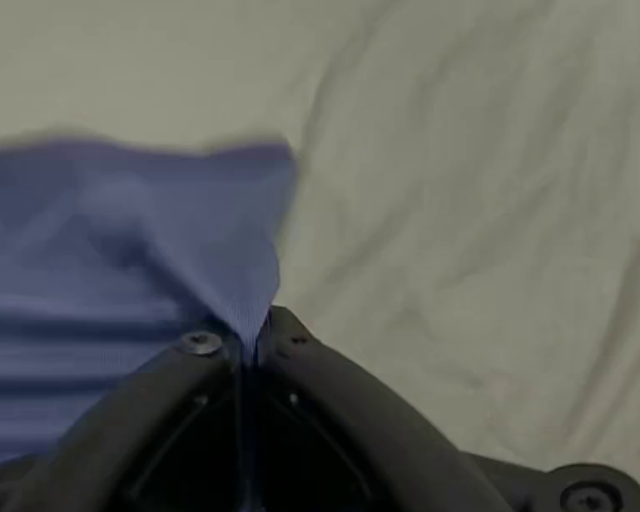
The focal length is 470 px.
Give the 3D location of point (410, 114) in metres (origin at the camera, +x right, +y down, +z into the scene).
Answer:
(0.047, -0.069, 0.228)

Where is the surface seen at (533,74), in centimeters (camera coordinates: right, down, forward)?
(13.1, -9.9, 25.2)

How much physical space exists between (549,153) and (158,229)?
0.661 ft

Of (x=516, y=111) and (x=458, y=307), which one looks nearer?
(x=458, y=307)

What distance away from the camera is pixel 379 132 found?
0.726 feet

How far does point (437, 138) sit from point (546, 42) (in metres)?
0.12

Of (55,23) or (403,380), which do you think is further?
(55,23)

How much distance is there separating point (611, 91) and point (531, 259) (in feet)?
0.47

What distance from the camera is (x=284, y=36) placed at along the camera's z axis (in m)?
0.23

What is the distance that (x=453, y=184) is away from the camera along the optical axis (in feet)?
0.71

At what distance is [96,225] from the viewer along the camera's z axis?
20.6 cm

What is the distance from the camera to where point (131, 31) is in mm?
222

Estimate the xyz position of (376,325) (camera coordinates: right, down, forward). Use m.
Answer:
(0.023, 0.028, 0.190)

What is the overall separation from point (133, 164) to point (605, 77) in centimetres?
28.9

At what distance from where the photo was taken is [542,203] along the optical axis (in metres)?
0.22

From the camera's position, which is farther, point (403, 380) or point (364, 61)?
point (364, 61)

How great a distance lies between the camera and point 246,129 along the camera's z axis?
0.692 feet

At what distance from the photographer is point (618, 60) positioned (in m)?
0.27

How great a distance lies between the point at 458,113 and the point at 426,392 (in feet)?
0.45

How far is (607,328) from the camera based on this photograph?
20.2cm

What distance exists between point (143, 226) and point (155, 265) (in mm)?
19
